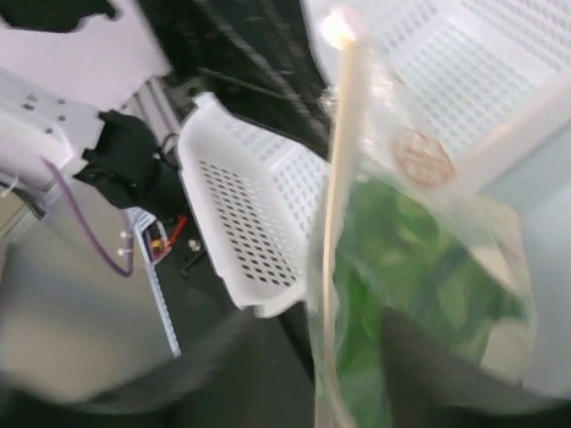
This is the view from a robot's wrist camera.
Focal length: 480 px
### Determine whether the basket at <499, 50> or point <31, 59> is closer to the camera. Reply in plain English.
The basket at <499, 50> is closer to the camera.

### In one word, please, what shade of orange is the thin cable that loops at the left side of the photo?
Purple

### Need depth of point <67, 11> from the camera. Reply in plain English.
It's about 296 mm away.

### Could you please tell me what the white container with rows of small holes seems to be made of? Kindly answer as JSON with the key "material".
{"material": "plastic"}

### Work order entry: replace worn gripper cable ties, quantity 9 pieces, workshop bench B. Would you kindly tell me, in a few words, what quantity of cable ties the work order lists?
9 pieces

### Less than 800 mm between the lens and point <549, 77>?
yes

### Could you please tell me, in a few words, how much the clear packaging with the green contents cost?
Sorry, the photo can't show that.

